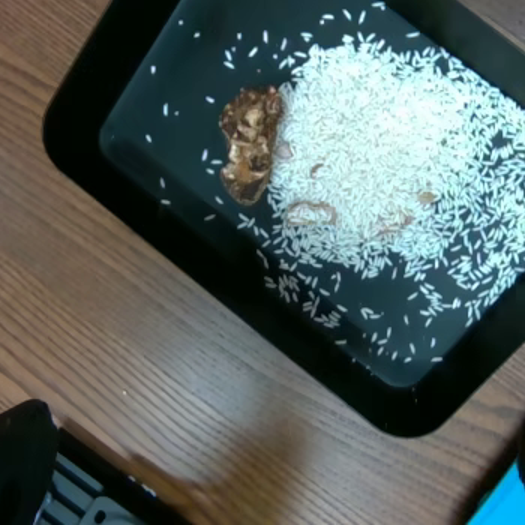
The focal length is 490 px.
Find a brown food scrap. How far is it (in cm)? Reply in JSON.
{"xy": [252, 111], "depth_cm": 25.3}
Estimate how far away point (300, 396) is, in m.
0.309
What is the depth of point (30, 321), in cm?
33.5
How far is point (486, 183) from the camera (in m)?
0.262
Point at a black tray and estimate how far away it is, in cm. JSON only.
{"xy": [405, 396], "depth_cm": 28.8}
